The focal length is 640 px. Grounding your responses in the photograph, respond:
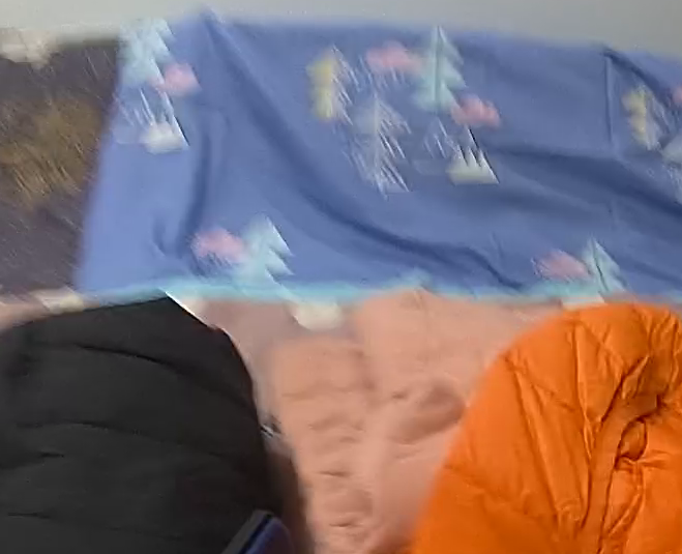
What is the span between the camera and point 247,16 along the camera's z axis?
1230 mm

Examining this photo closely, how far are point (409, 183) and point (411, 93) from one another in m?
0.173

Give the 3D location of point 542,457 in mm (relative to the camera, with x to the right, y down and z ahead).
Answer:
(82, 75, 248)

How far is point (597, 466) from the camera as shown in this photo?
246mm

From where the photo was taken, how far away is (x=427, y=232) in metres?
1.083

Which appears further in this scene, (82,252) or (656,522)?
(82,252)

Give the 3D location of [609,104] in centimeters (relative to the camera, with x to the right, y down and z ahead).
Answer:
(49.8, -34.6, 112.1)

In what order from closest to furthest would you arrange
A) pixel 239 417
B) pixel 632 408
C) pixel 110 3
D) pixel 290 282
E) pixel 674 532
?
pixel 674 532 < pixel 632 408 < pixel 239 417 < pixel 290 282 < pixel 110 3

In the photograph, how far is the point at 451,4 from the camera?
121.9 cm

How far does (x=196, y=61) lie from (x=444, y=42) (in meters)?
0.469

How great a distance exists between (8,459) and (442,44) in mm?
1057

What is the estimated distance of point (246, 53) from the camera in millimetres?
1148

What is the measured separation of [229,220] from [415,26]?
1.628 feet

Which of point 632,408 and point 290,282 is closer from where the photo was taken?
point 632,408

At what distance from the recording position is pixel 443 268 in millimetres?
1061

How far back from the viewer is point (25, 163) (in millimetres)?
1145

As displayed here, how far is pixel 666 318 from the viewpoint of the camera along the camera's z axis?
31.4 centimetres

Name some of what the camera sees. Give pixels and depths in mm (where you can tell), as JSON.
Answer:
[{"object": "black puffer jacket", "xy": [80, 454], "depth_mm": 302}, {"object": "blue patterned sheet", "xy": [462, 152], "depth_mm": 1119}, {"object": "pink jacket", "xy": [358, 431]}]
